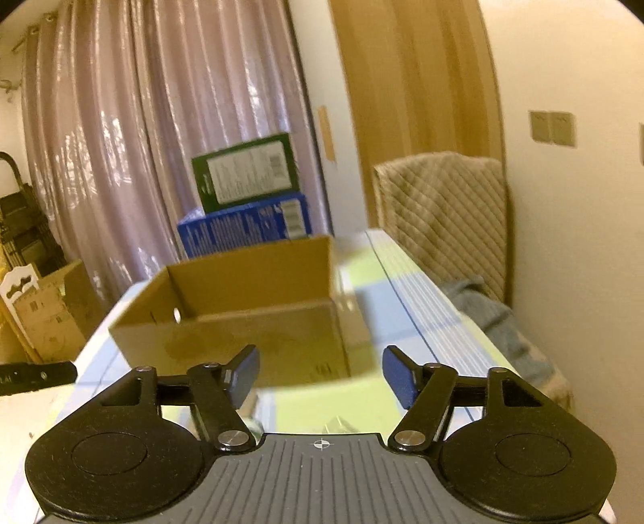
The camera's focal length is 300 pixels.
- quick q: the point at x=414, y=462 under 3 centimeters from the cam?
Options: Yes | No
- No
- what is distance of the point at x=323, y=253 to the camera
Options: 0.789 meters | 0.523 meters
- 0.523 meters
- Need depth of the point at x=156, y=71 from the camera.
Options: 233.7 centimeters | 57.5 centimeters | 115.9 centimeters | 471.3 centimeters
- 115.9 centimeters
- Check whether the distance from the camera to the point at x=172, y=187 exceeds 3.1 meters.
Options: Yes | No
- No
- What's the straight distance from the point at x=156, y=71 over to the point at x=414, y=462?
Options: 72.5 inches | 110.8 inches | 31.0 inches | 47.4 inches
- 72.5 inches
